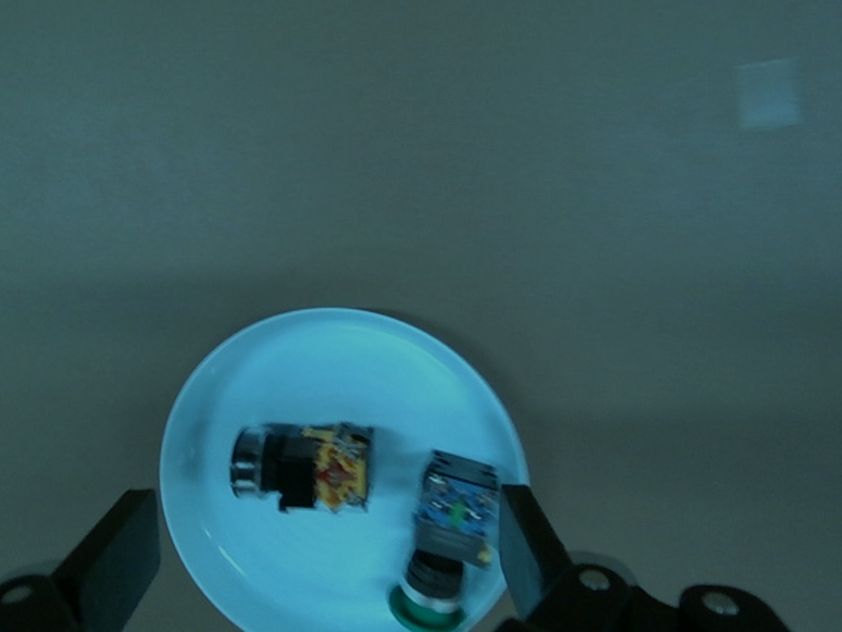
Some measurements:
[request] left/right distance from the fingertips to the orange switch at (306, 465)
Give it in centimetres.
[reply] 1.9 left
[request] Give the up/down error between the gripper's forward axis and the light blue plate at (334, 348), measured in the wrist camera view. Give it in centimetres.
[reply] 1.5 up
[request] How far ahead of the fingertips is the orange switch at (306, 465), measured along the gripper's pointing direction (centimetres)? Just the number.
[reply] 10.8
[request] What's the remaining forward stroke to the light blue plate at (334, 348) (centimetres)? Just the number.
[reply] 13.4
